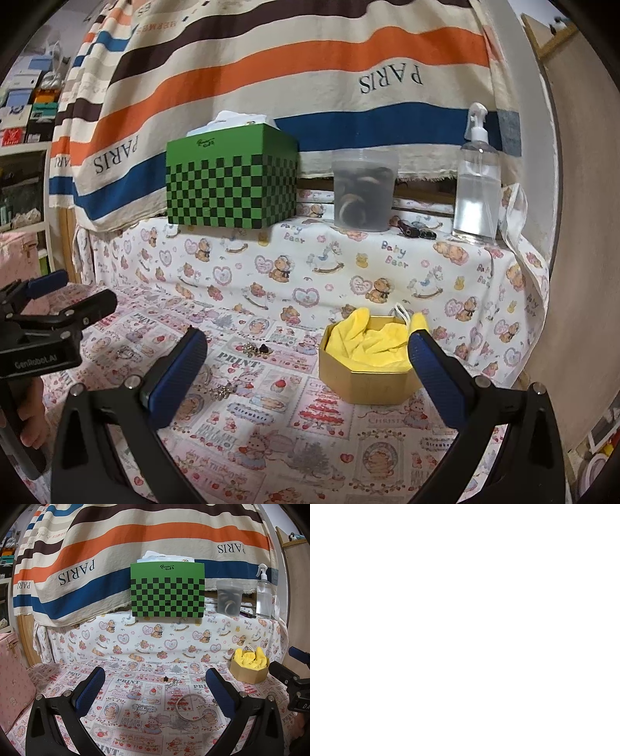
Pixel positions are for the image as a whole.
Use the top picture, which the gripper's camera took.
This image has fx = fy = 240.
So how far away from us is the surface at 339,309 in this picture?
315 millimeters
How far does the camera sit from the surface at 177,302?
373 millimeters
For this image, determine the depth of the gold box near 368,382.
186 millimeters
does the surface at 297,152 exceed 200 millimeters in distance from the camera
Yes
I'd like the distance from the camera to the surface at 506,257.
227 millimeters
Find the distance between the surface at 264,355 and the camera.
265 millimeters
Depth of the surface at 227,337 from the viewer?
296 millimeters
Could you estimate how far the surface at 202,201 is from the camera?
298 millimeters
